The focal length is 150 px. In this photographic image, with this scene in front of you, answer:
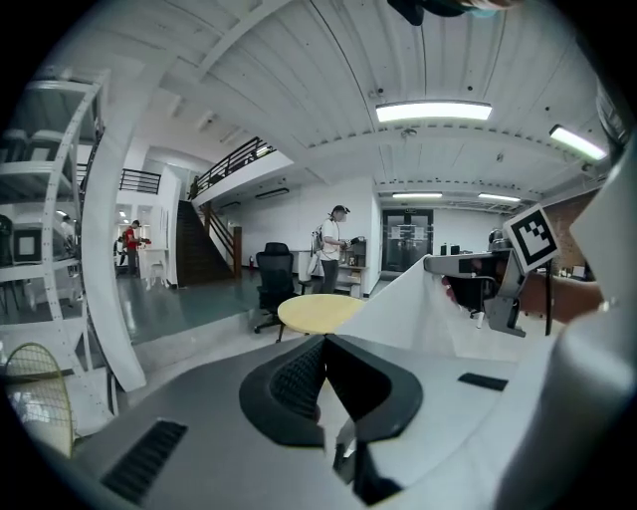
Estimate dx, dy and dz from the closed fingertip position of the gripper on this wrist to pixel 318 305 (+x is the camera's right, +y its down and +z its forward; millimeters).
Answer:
(-22, 252, 845)

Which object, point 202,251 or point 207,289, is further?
point 202,251

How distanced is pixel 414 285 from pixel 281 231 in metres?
4.276

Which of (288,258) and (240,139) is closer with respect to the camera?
(288,258)

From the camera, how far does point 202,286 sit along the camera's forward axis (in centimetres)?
246.0

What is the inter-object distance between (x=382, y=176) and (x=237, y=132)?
618.3 centimetres

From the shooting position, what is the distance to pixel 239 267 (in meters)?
3.405

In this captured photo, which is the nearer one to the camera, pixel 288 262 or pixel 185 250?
pixel 288 262

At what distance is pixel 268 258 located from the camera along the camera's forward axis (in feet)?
6.094

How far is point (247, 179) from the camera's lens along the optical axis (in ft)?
10.029

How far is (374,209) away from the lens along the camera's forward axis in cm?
339.4

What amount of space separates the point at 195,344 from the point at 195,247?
10.561 feet

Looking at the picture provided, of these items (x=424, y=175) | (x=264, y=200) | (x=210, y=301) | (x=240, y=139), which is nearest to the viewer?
(x=210, y=301)

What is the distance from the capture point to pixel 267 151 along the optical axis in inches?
122.64

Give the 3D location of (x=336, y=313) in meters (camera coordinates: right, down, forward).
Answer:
(0.090, 0.316, 0.834)

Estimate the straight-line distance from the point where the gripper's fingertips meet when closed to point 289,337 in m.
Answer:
1.818

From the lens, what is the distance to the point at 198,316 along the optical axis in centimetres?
137.5

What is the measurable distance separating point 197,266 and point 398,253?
5723 mm

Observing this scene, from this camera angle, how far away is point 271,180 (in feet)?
11.691

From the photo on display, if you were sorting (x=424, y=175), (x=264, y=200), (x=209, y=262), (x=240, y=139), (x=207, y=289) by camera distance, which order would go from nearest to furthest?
(x=207, y=289)
(x=424, y=175)
(x=209, y=262)
(x=264, y=200)
(x=240, y=139)

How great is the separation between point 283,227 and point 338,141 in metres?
2.707

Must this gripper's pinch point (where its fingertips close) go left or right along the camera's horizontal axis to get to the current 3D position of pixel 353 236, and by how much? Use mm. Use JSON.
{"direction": "right", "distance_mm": 720}

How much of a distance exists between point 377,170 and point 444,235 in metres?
3.039

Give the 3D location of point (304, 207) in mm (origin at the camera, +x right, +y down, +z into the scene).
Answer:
(-452, -1342, 3833)

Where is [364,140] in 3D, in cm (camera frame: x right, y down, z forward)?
(65.2, -176.4, 186.9)

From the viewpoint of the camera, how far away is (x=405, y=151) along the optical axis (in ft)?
6.876

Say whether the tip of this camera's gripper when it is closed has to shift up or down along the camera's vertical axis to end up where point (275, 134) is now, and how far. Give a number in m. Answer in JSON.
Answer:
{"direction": "up", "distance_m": 1.767}
